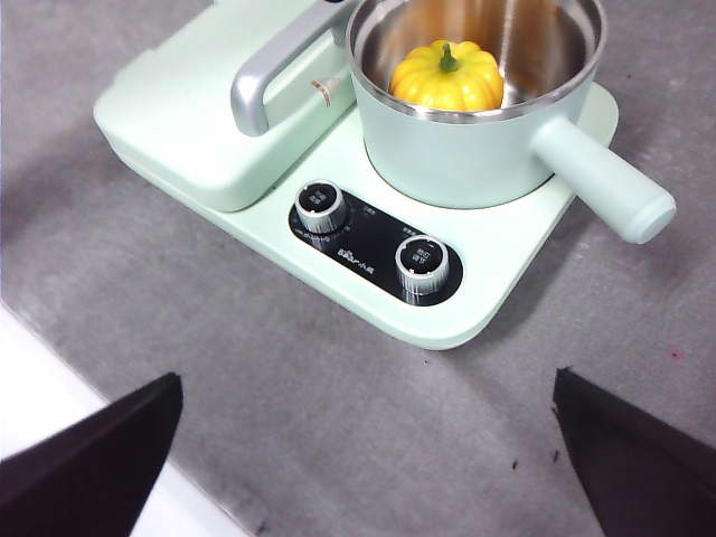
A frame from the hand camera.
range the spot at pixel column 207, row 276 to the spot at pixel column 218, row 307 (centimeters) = 3.1
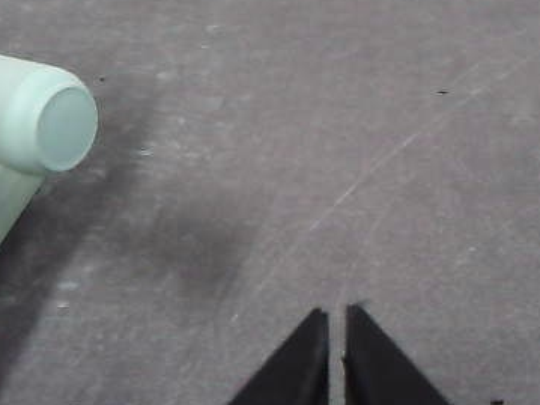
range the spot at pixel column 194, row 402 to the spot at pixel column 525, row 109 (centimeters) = 28.5
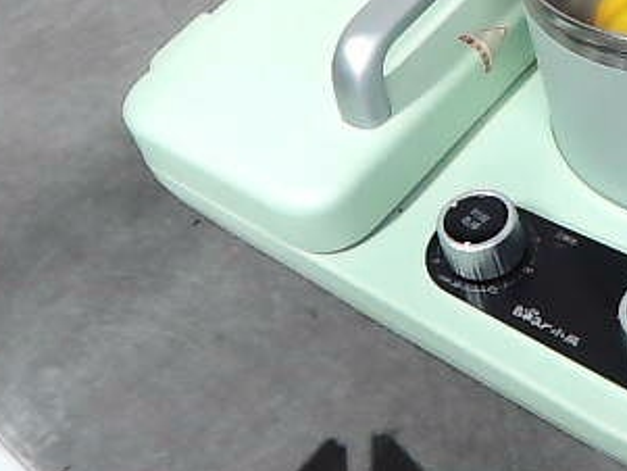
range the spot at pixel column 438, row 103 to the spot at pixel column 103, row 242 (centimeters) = 23.5
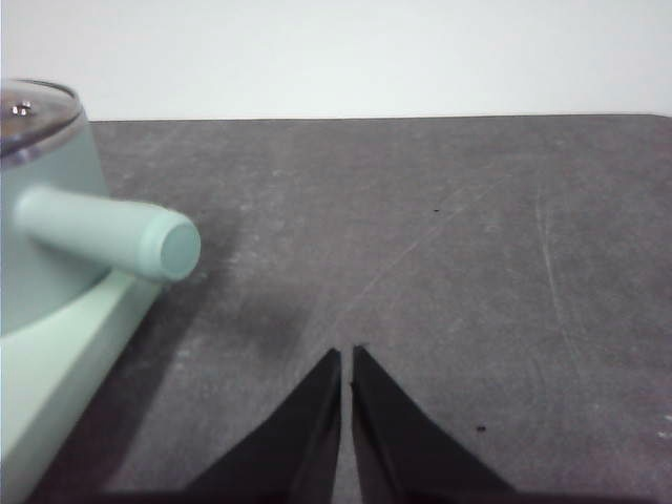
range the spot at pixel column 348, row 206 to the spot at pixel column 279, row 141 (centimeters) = 20.6
